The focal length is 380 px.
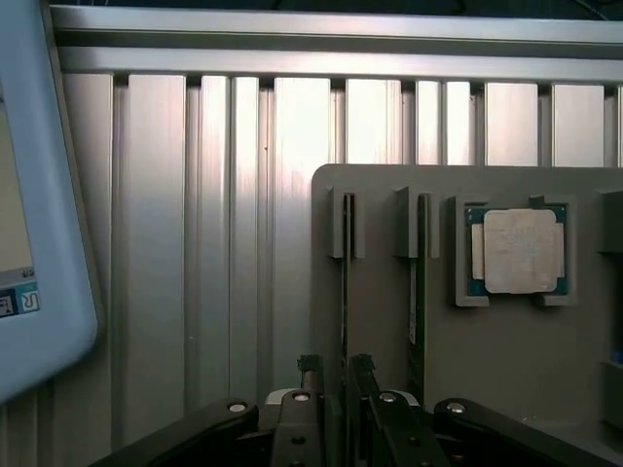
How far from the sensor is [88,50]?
20.9 centimetres

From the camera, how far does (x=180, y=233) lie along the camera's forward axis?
208 millimetres

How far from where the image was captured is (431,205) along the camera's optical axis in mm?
183

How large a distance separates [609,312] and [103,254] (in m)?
0.279

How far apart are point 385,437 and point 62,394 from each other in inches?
7.73

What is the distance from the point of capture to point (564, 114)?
0.716ft

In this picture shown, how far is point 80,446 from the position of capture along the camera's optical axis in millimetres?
205

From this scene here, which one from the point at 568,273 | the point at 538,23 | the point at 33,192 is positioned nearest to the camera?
the point at 33,192

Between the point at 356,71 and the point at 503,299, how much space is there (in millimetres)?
150

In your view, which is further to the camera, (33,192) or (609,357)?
(609,357)

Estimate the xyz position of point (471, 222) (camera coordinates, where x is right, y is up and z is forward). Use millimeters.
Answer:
(83, 8, 197)

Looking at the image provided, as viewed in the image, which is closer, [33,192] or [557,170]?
[33,192]

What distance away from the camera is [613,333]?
8.26 inches

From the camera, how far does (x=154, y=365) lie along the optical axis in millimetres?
206

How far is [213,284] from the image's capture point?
8.23 inches

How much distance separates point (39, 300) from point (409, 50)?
22.9 centimetres

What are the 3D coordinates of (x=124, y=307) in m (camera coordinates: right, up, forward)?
(-0.101, -0.038, 0.206)

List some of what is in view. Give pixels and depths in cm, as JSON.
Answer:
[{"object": "ribbed aluminium table", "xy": [195, 224], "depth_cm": 21.0}, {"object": "ram", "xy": [345, 281], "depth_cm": 18.7}, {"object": "square silver processor chip", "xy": [516, 251], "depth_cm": 19.4}, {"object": "grey holder", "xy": [380, 321], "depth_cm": 20.5}]
